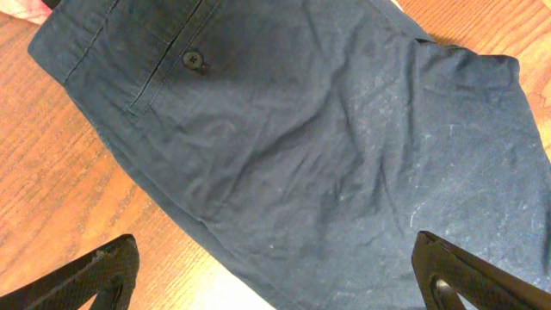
the point at x=403, y=266 camera range: 10 in
camera-to-point at x=256, y=132 distance: 10 in
the point at x=83, y=198 depth from viewpoint: 10 in
